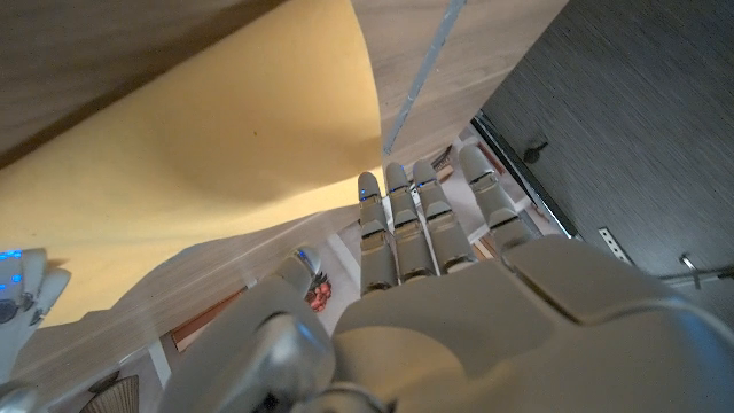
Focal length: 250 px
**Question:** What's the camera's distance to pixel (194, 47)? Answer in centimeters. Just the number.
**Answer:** 11.7

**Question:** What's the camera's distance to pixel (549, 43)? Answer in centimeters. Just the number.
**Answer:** 122.1

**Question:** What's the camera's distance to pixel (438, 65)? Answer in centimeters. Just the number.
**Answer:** 25.3

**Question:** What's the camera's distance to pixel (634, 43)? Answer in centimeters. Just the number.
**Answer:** 97.9

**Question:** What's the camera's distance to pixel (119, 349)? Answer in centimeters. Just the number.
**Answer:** 34.8

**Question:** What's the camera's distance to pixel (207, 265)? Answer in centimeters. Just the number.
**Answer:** 30.8

